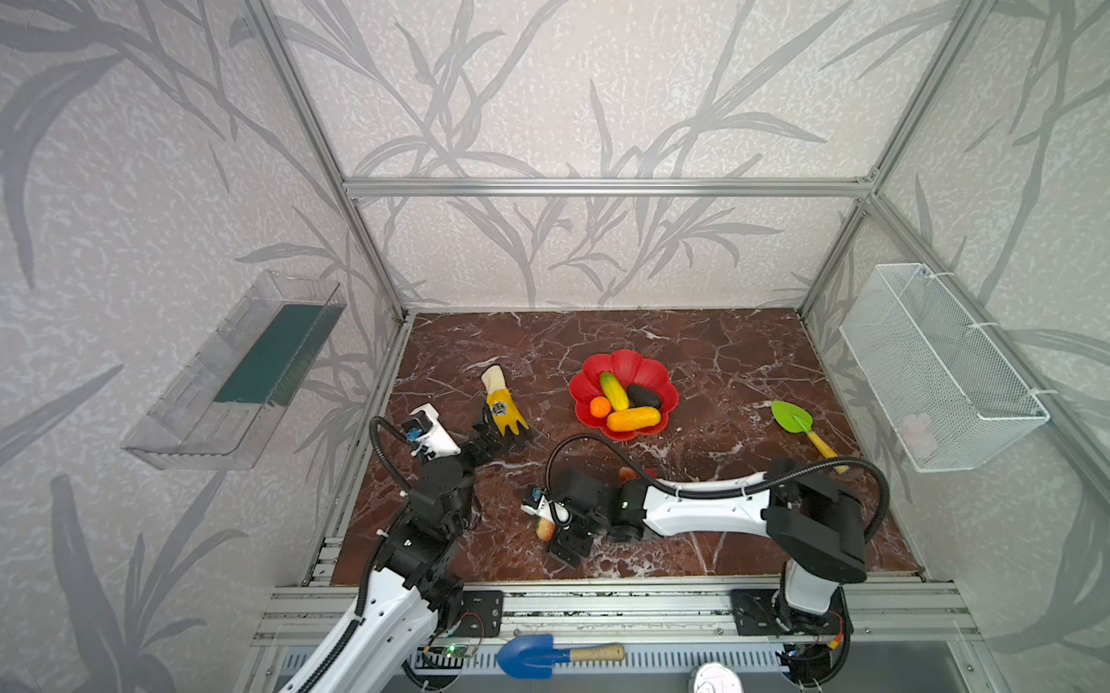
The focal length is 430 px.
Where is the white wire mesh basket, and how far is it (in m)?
(966, 408), 0.615 m
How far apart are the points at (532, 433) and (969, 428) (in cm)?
77.5
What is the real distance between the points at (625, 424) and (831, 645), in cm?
52.2
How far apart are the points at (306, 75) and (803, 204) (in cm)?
109.0
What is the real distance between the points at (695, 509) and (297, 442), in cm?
78.3
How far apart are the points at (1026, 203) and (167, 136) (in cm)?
126.1
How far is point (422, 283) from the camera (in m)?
1.200
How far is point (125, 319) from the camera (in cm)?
53.1
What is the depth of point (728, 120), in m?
0.880
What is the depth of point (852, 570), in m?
0.453
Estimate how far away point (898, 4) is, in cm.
73.4
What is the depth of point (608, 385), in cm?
102.1
